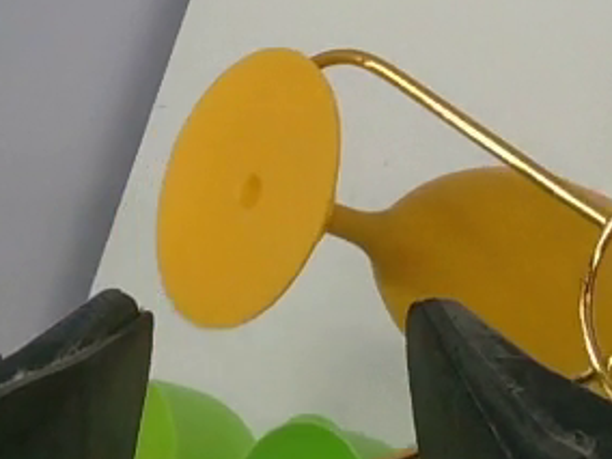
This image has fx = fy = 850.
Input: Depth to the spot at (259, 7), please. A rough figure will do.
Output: Close to 75 centimeters.
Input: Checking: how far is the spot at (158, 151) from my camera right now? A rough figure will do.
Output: About 78 centimeters.
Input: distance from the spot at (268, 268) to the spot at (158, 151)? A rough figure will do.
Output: About 60 centimeters.
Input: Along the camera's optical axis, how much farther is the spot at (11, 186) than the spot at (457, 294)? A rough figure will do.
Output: Depth difference is 48 centimeters.
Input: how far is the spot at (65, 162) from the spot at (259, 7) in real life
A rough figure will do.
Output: About 23 centimeters.
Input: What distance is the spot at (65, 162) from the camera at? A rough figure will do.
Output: It's 78 centimeters away.
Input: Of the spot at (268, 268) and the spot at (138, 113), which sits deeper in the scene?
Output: The spot at (138, 113) is further away.
